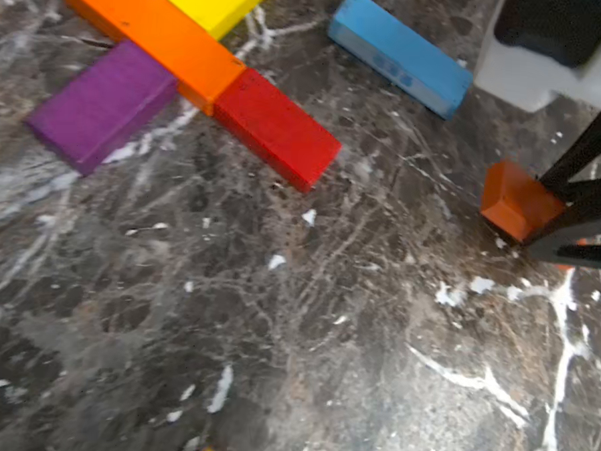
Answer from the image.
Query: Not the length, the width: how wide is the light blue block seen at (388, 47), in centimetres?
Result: approx. 3.1 centimetres
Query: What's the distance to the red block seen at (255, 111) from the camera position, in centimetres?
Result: approx. 22.2 centimetres
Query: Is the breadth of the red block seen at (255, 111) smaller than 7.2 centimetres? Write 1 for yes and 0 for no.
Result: 1
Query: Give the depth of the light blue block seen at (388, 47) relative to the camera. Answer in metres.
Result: approx. 0.261 metres
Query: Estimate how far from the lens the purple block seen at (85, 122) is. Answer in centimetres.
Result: approx. 19.6 centimetres
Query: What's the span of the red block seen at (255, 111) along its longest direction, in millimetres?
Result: approx. 61 millimetres
